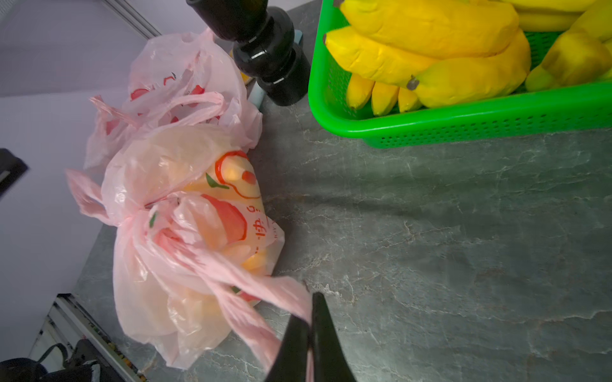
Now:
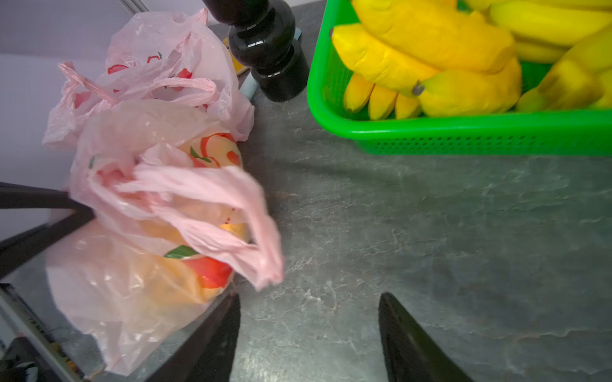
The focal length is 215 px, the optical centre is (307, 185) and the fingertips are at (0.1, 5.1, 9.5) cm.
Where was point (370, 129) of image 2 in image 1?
[370, 127]
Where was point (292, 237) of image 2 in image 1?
[308, 235]
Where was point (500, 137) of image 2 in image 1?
[507, 119]
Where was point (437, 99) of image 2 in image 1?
[433, 90]
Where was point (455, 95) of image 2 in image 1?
[451, 85]
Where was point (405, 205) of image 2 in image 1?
[416, 196]
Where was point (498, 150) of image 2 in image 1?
[509, 131]
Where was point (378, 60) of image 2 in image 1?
[373, 58]
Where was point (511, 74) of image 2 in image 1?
[517, 49]
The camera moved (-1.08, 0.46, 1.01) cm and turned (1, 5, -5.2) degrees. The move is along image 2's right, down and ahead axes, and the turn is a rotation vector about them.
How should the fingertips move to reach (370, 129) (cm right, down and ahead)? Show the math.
Match in image 1: (370, 127)
Lens distortion: small
With the camera's turn undone = (370, 127) rotated by (-1, -5, 5.2) degrees = (355, 137)
Shift in x = 355 − 370 = -15 px
Pixels from centre = 355 − 307 = 48 px
Depth = (focal length × move right − pixels from centre × move ahead) ÷ shift = (215 × (-1.08) − 48 × 1.01) ÷ (-15) = (-232.2 − 48.48) ÷ (-15) = -280.68 ÷ (-15) = 18.7 cm
Right of the camera ≈ 5.5 cm
Down from the camera ≈ -4.6 cm
From the fingertips = (right, down, depth) − fingertips = (5.5, -4.6, 18.7) − (0.1, 5.1, 9.5) = (5.4, -9.7, 9.2) cm
Between the fingers? no
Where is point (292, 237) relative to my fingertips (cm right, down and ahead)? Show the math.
Match in image 1: (308, 235)
Lens distortion: small
With the camera's turn undone = (308, 235) rotated by (-1, -5, 5.2) degrees = (284, 238)
Shift in x = 284 − 292 = -8 px, too small to triangulate
Depth ≈ 27.3 cm
Right of the camera ≈ -1.9 cm
Down from the camera ≈ 6.1 cm
From the fingertips = (right, down, depth) − fingertips = (-1.9, 6.1, 27.3) − (0.1, 5.1, 9.5) = (-2.0, 1.0, 17.8) cm
Between the fingers? no
